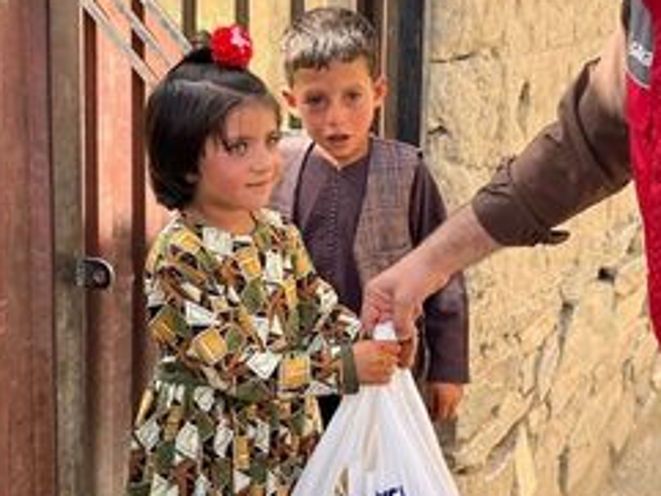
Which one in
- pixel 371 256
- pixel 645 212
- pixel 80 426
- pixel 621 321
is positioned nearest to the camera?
pixel 645 212

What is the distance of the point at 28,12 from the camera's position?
208 cm

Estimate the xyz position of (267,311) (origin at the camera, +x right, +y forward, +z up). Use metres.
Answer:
(-0.10, 2.41, -0.10)

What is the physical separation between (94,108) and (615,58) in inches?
43.6

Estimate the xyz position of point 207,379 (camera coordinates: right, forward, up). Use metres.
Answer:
(-0.19, 2.38, -0.21)

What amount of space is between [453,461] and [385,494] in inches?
38.4

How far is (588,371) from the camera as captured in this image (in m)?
4.50

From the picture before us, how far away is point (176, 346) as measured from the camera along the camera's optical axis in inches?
92.6

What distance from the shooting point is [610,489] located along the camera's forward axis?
4.81 metres

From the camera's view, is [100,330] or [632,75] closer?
[632,75]

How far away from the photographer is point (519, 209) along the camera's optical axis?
2.49 meters

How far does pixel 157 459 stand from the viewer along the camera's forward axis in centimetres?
242

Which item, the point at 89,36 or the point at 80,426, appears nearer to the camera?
the point at 80,426

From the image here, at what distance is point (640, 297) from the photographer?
5126 millimetres

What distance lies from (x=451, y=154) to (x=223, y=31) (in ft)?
3.22

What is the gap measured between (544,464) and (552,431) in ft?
0.32

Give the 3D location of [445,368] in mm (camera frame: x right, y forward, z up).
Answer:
(231, 2957, -241)

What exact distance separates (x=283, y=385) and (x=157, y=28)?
0.82 metres

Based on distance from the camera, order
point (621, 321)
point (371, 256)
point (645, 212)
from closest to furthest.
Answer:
point (645, 212)
point (371, 256)
point (621, 321)

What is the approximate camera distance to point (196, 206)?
2.41m

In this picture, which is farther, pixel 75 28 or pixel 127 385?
pixel 127 385

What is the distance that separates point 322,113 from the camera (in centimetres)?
272

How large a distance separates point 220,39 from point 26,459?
2.31ft
